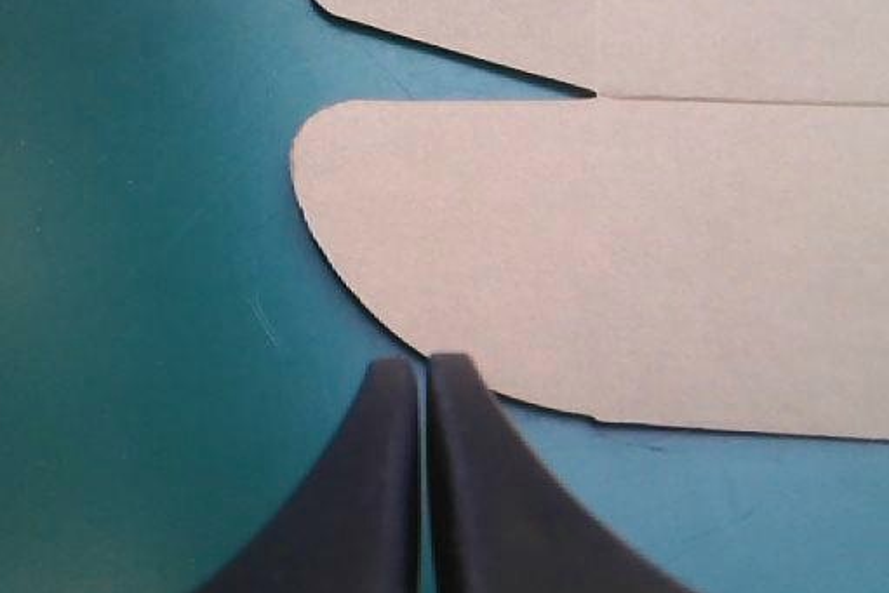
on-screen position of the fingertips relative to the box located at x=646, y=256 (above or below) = below
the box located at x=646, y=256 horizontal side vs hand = right
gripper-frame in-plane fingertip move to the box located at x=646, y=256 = right by 6.7 centimeters, down by 3.3 centimeters
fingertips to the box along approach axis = 12.4 centimeters
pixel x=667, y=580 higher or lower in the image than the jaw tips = lower
